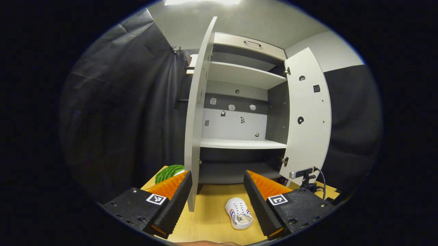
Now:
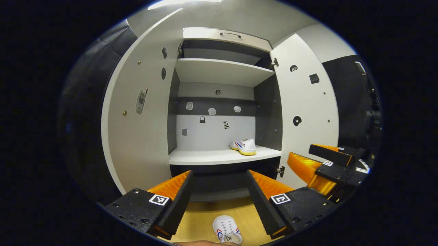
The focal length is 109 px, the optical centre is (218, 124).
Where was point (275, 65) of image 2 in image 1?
[288, 74]
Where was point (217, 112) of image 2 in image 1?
[235, 109]
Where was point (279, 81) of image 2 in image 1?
[290, 88]
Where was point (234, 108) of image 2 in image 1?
[250, 106]
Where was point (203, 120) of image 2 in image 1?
[223, 114]
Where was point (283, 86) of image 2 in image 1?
[292, 92]
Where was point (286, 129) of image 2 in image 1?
[292, 127]
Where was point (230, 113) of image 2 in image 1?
[247, 110]
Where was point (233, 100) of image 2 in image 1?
[250, 99]
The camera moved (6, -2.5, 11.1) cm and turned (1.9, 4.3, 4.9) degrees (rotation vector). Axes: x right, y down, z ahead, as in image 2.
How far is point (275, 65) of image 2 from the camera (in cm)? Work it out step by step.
Match in image 1: (288, 74)
Lens distortion: too large to triangulate
Estimated depth ≈ 41.3 cm
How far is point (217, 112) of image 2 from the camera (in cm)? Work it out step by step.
Match in image 1: (235, 109)
Lens distortion: small
With the camera's turn undone = (235, 109) rotated by (-1.9, -4.3, -4.9) degrees = (225, 112)
Shift in x = 225 − 217 = 8 px, too small to triangulate
Estimated depth ≈ 62.8 cm
